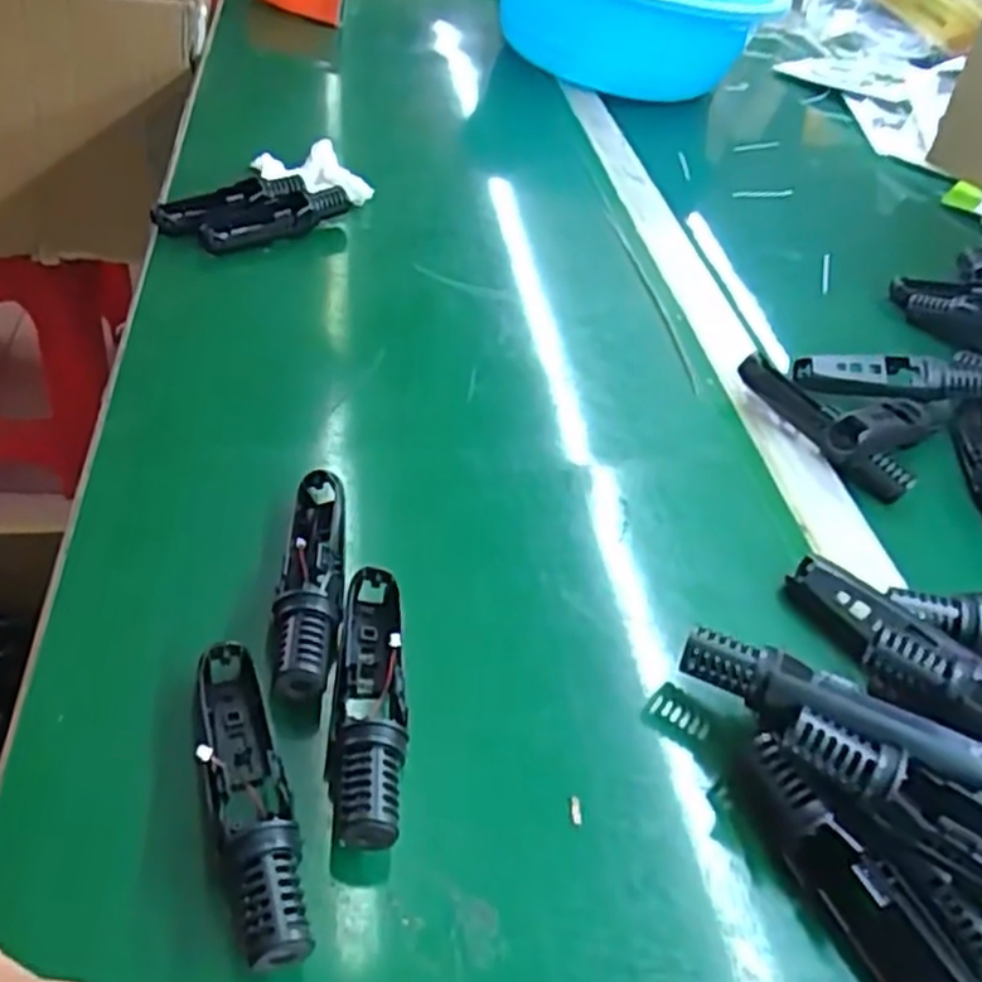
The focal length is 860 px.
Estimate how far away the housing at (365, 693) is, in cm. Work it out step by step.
Edge pixels: (384, 568), (354, 850)
Physical size: about 12.1 cm
Size in the image = sqrt((384 - 354)^2 + (850 - 568)^2) = 284 px
Distance from the camera = focal length * physical size / size in the image = 860 * 12.1 / 284 = 36.6 cm
